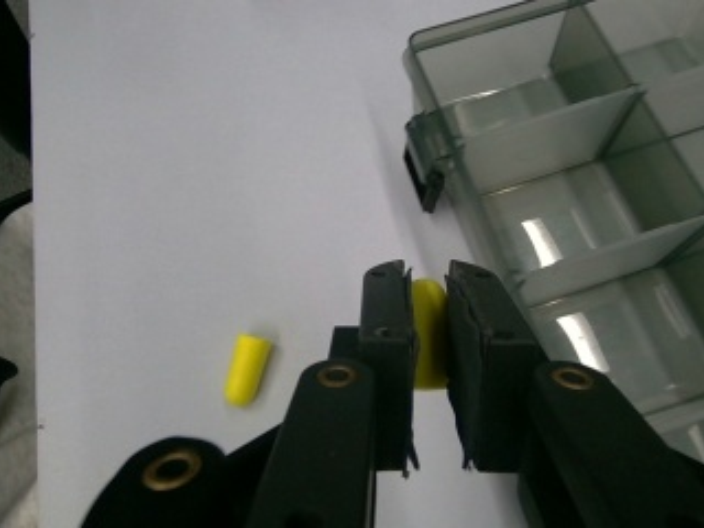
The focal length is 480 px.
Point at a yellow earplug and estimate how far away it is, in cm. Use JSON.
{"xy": [430, 331], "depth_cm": 9.0}
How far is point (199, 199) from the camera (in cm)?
20.5
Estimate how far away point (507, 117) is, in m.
0.20
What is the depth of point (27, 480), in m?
0.24
